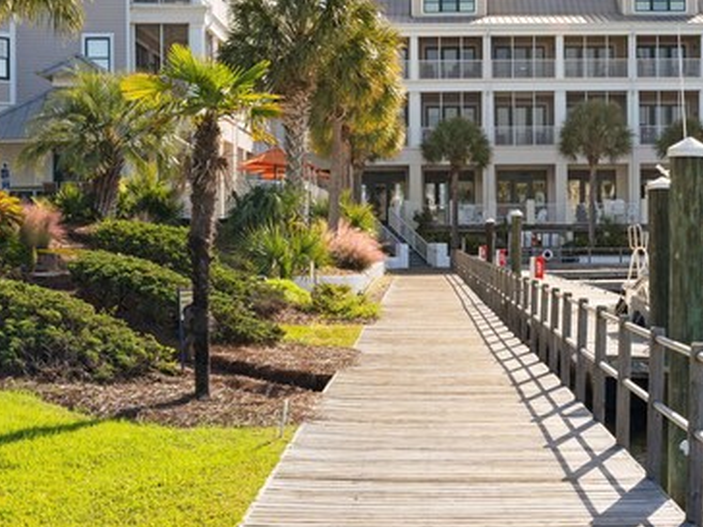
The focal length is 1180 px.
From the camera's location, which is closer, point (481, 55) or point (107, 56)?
point (107, 56)

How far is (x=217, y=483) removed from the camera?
868 cm

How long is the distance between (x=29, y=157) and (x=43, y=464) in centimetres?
1911

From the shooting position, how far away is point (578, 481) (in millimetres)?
8807

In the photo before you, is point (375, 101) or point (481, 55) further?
point (481, 55)

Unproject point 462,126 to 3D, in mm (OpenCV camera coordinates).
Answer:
(5127, -6331, 54072)

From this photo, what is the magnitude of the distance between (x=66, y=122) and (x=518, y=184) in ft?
118

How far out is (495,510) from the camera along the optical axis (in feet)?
26.0

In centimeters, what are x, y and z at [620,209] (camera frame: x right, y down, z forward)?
(1271, -255, 5479)

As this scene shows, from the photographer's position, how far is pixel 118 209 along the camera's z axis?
2964 cm

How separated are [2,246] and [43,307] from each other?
7.20 metres

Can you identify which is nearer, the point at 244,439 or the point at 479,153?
the point at 244,439

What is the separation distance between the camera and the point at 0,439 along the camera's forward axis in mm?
9712

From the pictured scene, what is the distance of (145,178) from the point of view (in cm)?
3082

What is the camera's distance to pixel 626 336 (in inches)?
398

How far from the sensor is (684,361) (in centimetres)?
931

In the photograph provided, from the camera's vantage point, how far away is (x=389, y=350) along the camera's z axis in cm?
1778

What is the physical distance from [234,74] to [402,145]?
4394 cm

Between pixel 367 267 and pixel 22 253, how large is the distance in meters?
13.8

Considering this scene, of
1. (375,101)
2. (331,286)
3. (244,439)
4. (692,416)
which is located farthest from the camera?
(375,101)

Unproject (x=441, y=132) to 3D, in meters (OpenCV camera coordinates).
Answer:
(4.13, -6.03, 53.87)

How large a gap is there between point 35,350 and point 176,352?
3.07m

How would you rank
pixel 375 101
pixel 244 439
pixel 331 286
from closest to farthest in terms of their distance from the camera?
pixel 244 439 → pixel 331 286 → pixel 375 101
